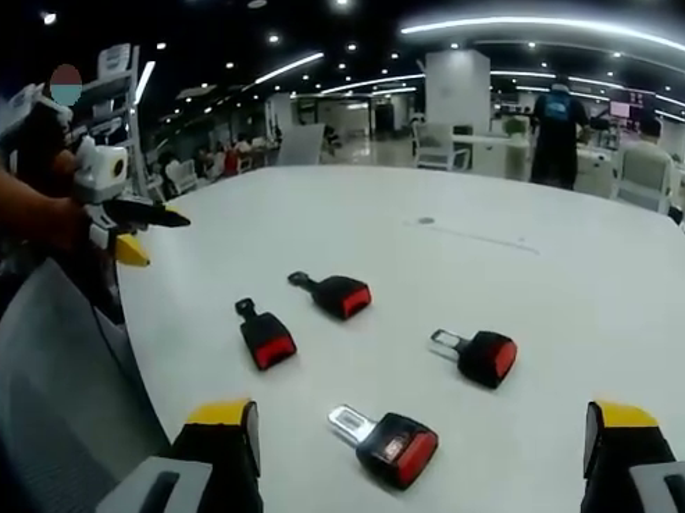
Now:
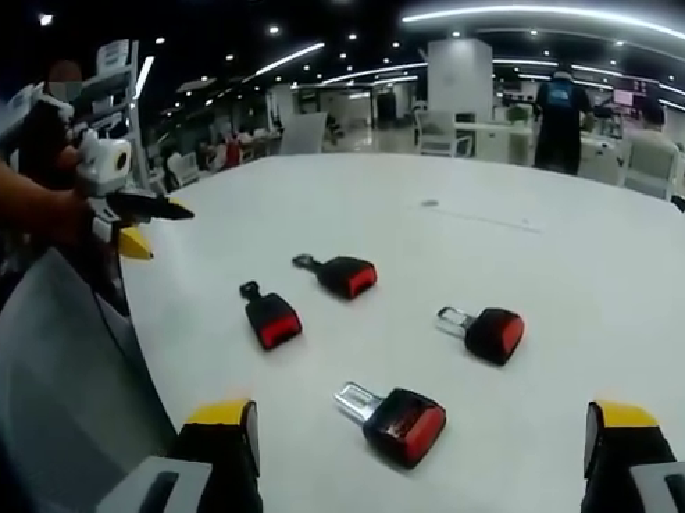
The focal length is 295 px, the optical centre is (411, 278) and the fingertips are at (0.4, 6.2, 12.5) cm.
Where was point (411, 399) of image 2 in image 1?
[404, 424]
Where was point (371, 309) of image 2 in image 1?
[366, 330]
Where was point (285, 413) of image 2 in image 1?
[280, 432]
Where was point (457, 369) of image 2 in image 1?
[450, 392]
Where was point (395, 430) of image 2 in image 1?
[387, 454]
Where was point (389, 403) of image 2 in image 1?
[382, 427]
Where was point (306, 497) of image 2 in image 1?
[301, 512]
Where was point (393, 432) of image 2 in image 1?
[386, 456]
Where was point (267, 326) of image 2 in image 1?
[262, 346]
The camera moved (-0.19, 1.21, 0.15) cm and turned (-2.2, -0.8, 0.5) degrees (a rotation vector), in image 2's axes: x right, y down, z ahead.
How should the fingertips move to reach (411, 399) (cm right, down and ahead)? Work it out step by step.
In image 1: (404, 424)
Lens distortion: too large to triangulate
Depth ≈ 20.7 cm
Right of the camera ≈ 0.0 cm
Down from the camera ≈ 9.0 cm
Offset = (right, down, depth) - fingertips = (0.0, 9.0, 20.7) - (0.4, 6.2, 12.5) = (-0.4, 2.8, 8.2) cm
Between the fingers? no
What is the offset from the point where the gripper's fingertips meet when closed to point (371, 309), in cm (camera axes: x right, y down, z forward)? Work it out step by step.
In image 1: (366, 330)
Lens distortion: small
Corrected for the turn = (366, 330) rotated by (2.2, 0.8, -0.5) degrees = (371, 319)
Parallax in y = 319 - 309 = 10 px
Pixels from centre = 319 - 278 = 41 px
Depth = (focal length · move down - pixels from centre · move ahead) / parallax = (295 · 1.21 - 41 · 0.15) / 10 = (356.95 - 6.15) / 10 = 350.8 / 10 = 35.1 cm
Right of the camera = (x - centre x) · depth / focal length = (371 - 411) · 35.1 / 295 = -4.8 cm
Down from the camera = (y - centre y) · depth / focal length = (309 - 278) · 35.1 / 295 = 3.7 cm
Offset = (right, down, depth) - fingertips = (-4.8, 3.7, 35.1) - (0.4, 6.2, 12.5) = (-5.2, -2.5, 22.6) cm
Between the fingers? no
